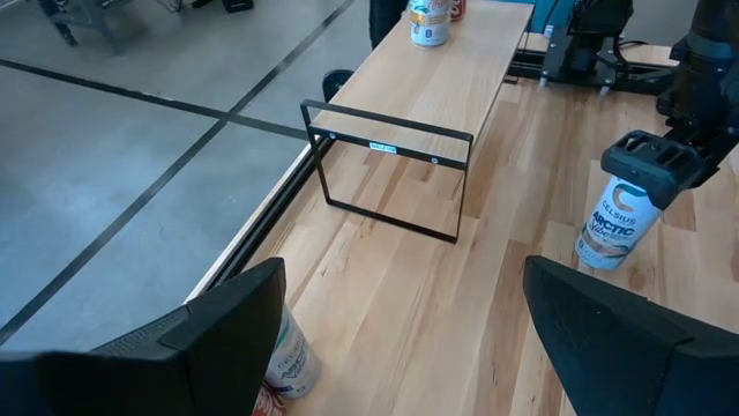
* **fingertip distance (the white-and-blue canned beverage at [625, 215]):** 14 in
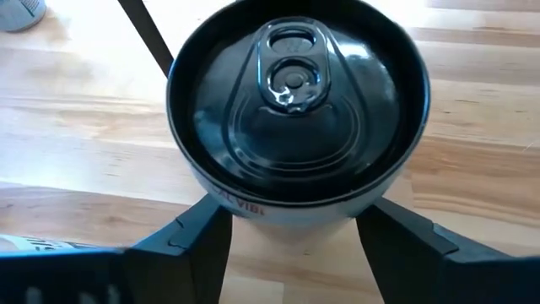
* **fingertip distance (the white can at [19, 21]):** 14 in
